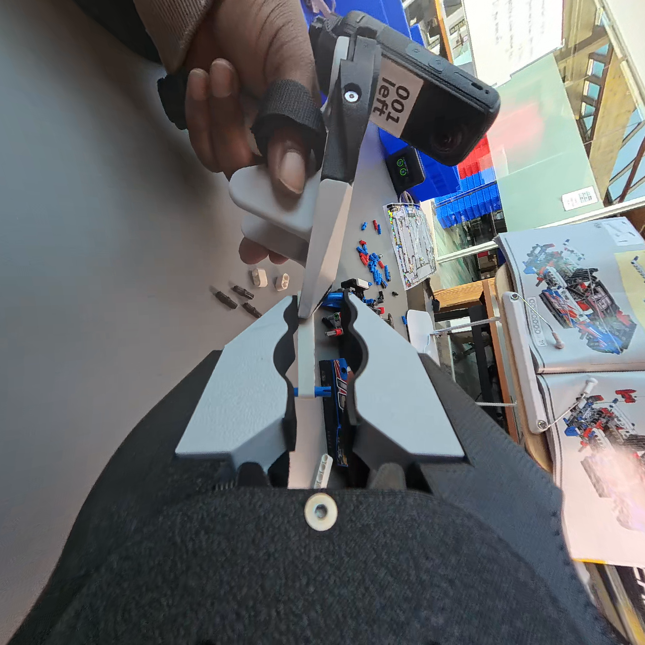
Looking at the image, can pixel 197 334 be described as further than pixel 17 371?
Yes

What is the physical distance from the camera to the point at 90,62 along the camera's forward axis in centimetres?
15.0

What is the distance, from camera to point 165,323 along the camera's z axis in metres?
0.158

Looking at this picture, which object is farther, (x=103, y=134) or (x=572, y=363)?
(x=572, y=363)

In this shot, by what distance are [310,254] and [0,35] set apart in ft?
0.560

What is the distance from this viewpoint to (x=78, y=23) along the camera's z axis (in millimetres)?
148

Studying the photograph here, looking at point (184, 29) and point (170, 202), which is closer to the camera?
point (184, 29)

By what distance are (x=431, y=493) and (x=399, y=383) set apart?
0.031 metres

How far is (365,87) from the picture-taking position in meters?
0.120

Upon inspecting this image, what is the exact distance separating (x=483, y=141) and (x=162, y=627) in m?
5.770

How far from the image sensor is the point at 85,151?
0.462 feet

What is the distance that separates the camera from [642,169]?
3481 millimetres

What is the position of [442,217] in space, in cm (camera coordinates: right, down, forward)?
(211.6, -183.8, 475.4)

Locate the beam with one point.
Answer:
(306, 356)

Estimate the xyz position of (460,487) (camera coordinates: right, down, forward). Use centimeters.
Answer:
(2.9, 3.5, 5.7)

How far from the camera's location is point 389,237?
19.64 inches

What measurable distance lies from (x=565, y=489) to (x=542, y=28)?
335.2 centimetres

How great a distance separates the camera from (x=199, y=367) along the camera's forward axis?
87mm

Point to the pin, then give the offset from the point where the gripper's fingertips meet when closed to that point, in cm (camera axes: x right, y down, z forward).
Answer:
(323, 390), offset (0.0, 4.8, -1.9)

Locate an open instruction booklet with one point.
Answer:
(575, 296)
